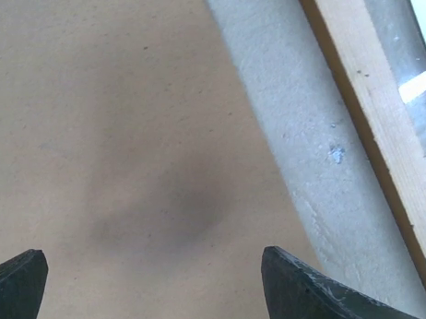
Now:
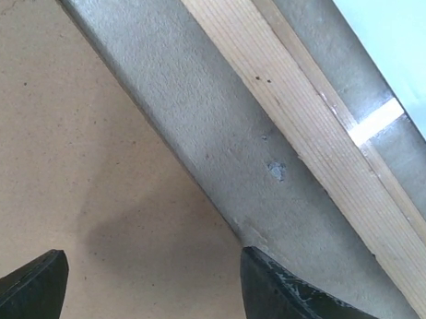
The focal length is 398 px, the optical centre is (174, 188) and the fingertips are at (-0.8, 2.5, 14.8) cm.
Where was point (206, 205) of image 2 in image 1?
[275, 176]
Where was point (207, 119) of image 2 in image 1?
[291, 104]
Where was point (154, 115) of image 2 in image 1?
[248, 94]
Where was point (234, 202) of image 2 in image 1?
[297, 177]
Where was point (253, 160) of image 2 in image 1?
[320, 143]
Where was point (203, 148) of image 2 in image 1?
[282, 128]
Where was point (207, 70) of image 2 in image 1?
[300, 63]
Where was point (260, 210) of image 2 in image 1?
[316, 186]
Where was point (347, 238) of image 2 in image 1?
[380, 217]
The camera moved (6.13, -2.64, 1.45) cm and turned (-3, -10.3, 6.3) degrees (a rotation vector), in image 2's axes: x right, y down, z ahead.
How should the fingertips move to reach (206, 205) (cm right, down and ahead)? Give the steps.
Same point in image 1: (275, 176)
Lens distortion: small
With the camera's turn undone = (275, 176) rotated by (3, 10.3, -6.3) degrees = (353, 138)
Shift in x = 353 - 206 = 147 px
Pixels from centre = 353 - 174 = 179 px
Depth = (focal length * move right - pixels from centre * move ahead) / shift = (398 * 6.13 - 179 * 1.45) / 147 = (2439.74 - 259.55) / 147 = 2180.19 / 147 = 14.8 cm
Right of the camera = (x - centre x) * depth / focal length = (206 - 174) * 14.8 / 398 = 1.2 cm
Down from the camera = (y - centre y) * depth / focal length = (205 - 188) * 14.8 / 398 = 0.6 cm
From the fingertips = (right, down, depth) - fingertips = (1.2, 0.6, 14.8) - (-0.8, 2.5, 14.8) = (2.0, -1.9, 0.0) cm
Would closing now pinch that exact spot? maybe
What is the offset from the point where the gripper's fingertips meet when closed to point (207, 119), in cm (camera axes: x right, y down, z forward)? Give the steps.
Same point in image 1: (291, 104)
Lens distortion: small
With the camera's turn undone = (291, 104) rotated by (3, 10.3, -6.3) degrees = (364, 57)
Shift in x = 364 - 207 = 157 px
Pixels from centre = 364 - 174 = 190 px
Depth = (focal length * move right - pixels from centre * move ahead) / shift = (398 * 6.13 - 190 * 1.45) / 157 = (2439.74 - 275.5) / 157 = 2164.24 / 157 = 13.8 cm
Right of the camera = (x - centre x) * depth / focal length = (207 - 174) * 13.8 / 398 = 1.1 cm
Down from the camera = (y - centre y) * depth / focal length = (119 - 188) * 13.8 / 398 = -2.4 cm
From the fingertips = (right, down, depth) - fingertips = (1.1, -2.4, 13.8) - (-0.8, 2.5, 14.8) = (1.9, -4.9, -1.0) cm
Would closing now pinch that exact spot? no
